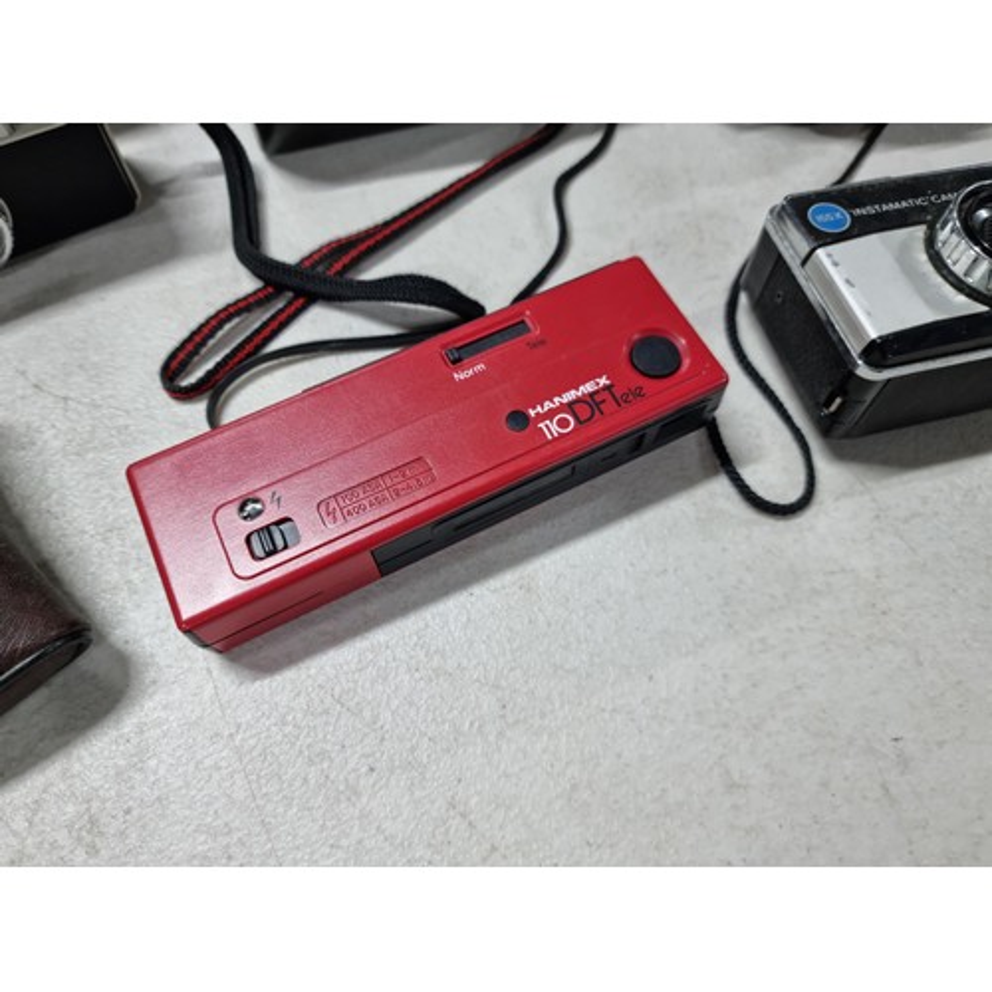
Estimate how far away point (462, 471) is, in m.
0.226
